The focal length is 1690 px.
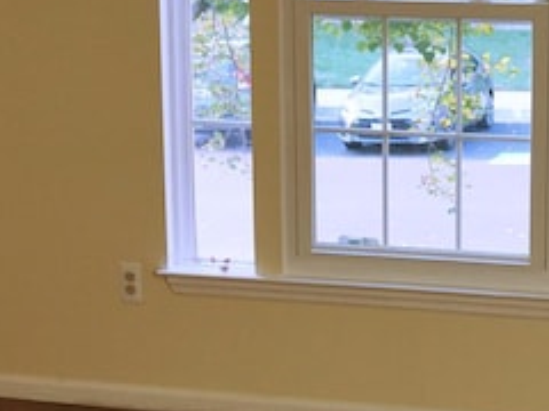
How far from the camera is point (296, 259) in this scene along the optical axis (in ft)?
16.0

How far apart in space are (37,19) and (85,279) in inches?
30.8

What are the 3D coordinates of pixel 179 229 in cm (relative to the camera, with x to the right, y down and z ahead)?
(-28, 7, 500)

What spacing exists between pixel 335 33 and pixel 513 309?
3.01ft

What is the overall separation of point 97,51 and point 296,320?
0.97 meters

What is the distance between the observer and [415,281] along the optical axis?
4.78 metres

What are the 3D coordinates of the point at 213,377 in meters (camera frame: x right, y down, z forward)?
(-0.18, 0.51, 4.99)

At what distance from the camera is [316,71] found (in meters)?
4.74

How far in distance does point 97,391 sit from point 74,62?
99 centimetres

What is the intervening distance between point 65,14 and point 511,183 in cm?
137

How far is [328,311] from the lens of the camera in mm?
4841

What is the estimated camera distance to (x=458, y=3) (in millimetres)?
4554

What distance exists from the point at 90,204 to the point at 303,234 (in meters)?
0.65

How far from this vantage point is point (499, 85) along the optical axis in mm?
4593

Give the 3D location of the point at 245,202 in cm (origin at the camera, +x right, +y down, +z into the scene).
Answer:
(-8, -1, 495)

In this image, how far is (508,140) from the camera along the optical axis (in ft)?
15.2

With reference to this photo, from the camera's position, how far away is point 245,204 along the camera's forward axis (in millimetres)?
4950

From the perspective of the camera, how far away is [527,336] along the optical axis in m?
4.68
